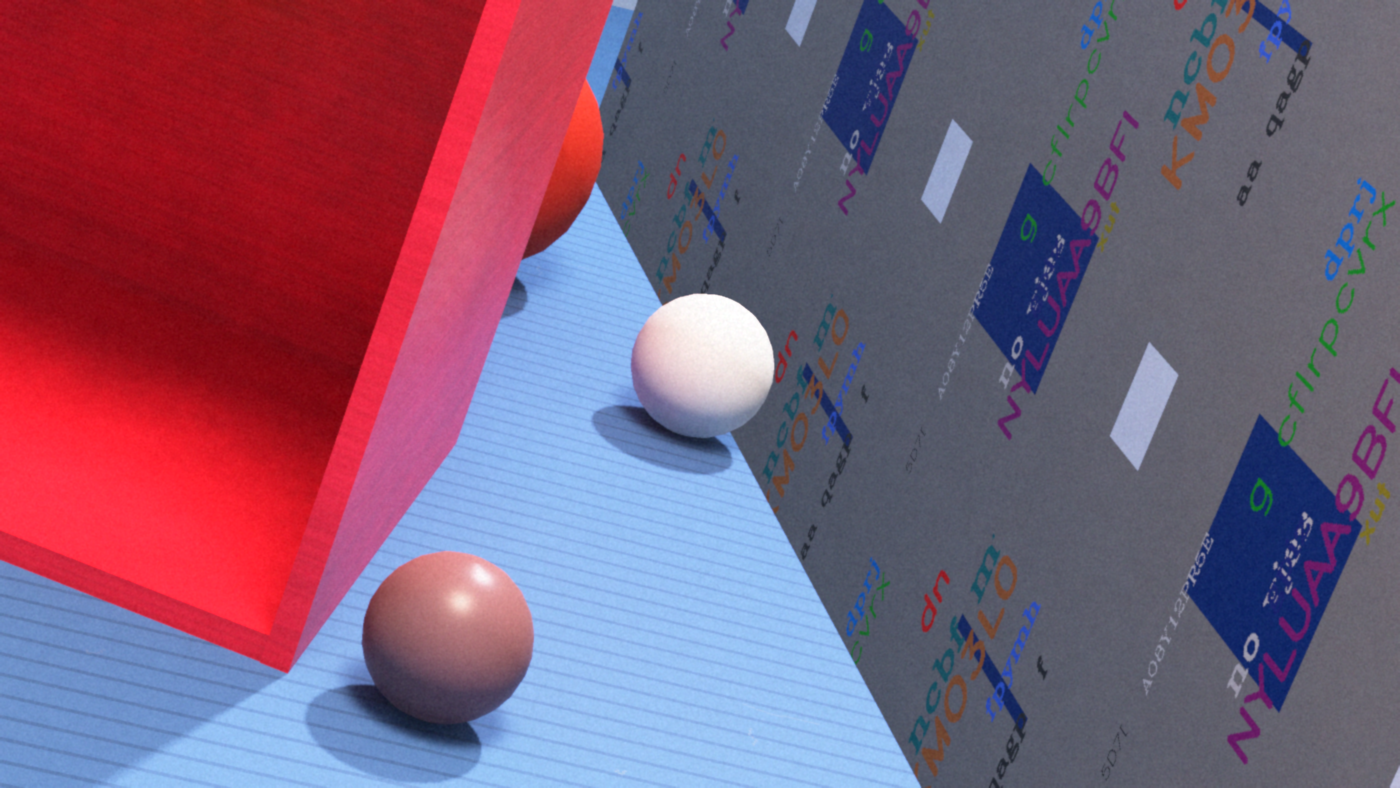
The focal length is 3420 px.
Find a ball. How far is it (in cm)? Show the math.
Location: (702, 366)
Opposite edges: (644, 325), (760, 406)
Size in the image = √((760 - 644)² + (406 - 325)²) = 141 px
Real size ≈ 3.9 cm
Depth = focal length × real size / size in the image = 3420 × 3.9 / 141 = 94.6 cm
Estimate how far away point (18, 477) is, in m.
0.75
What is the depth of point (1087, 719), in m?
1.38
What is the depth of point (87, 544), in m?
0.73
